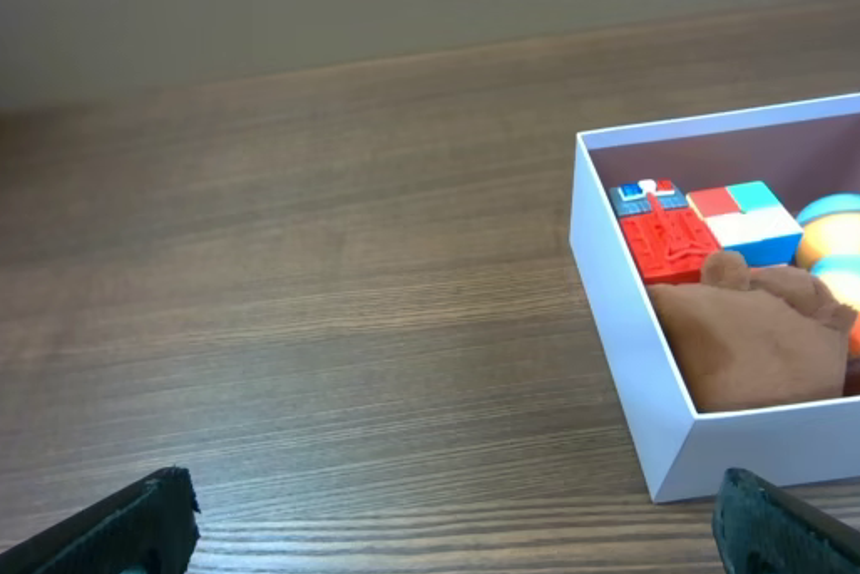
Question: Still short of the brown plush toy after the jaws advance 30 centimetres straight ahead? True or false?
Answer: false

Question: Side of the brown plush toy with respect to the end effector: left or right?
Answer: right

